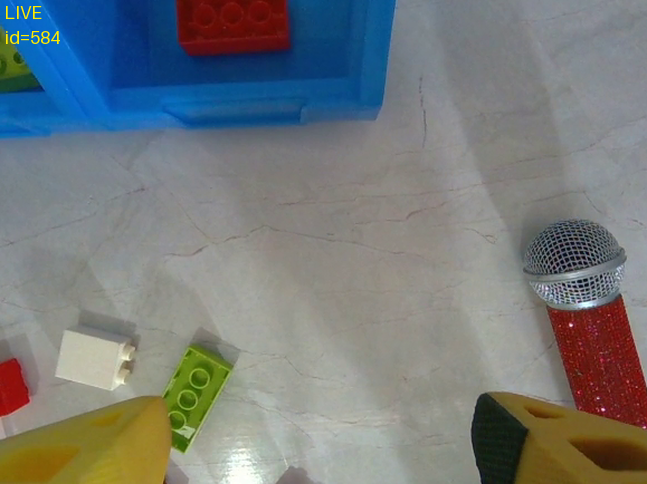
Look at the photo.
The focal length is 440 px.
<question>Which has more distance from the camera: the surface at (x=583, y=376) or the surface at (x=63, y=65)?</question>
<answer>The surface at (x=583, y=376)</answer>
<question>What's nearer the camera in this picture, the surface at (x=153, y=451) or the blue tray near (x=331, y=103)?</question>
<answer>The surface at (x=153, y=451)</answer>
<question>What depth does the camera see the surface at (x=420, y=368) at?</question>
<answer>28.3 centimeters</answer>
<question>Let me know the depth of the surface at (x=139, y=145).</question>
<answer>28.2 centimeters</answer>
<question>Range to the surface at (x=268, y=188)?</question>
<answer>28.2 centimeters</answer>
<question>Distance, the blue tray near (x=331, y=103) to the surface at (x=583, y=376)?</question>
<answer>21.0 centimeters</answer>
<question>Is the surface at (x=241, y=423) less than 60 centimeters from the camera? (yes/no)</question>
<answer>Yes</answer>
